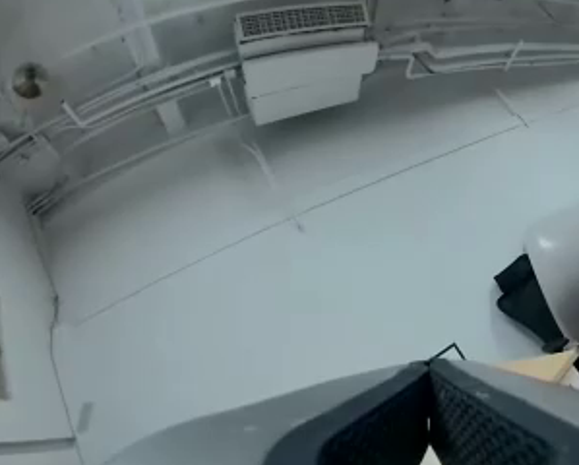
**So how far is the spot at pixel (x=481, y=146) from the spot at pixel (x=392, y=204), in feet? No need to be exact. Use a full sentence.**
A straight line from the spot at pixel (x=481, y=146) to the spot at pixel (x=392, y=204) would be 4 feet long.

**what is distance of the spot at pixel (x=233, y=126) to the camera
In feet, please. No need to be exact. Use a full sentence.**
The camera's distance to the spot at pixel (x=233, y=126) comes out to 8 feet.

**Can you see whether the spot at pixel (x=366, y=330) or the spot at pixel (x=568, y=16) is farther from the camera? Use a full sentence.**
As for the spot at pixel (x=366, y=330) and the spot at pixel (x=568, y=16), the farther away is the spot at pixel (x=568, y=16).

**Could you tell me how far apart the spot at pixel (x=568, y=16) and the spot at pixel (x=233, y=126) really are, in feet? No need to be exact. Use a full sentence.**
The spot at pixel (x=233, y=126) lies at a distance from the spot at pixel (x=568, y=16) of about 16 feet.

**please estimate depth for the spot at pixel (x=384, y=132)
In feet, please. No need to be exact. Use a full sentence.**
From the viewpoint of this photo, the spot at pixel (x=384, y=132) is 7 feet away.

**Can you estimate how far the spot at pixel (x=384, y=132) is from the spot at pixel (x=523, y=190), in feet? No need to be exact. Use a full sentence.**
The distance separating the spot at pixel (x=523, y=190) and the spot at pixel (x=384, y=132) is roughly 4 feet.

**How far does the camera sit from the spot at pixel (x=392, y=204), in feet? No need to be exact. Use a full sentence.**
The camera's distance to the spot at pixel (x=392, y=204) comes out to 6 feet.

